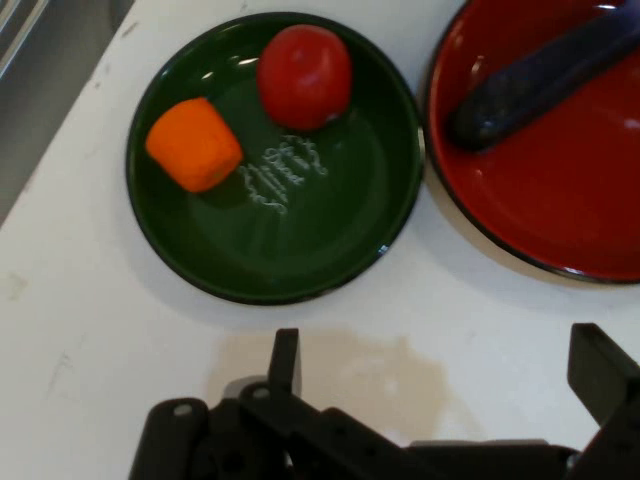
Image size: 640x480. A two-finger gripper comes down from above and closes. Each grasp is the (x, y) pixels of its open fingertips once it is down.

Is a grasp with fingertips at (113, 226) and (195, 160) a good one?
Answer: No

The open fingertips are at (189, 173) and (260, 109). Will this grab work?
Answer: No

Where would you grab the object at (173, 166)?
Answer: [[162, 186], [240, 116]]

